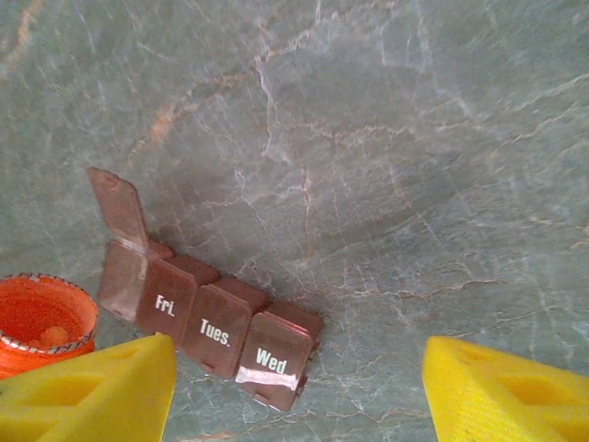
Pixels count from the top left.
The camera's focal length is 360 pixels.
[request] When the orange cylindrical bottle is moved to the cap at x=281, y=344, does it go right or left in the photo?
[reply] right
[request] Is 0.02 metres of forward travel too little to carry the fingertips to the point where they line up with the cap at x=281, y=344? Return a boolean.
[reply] true
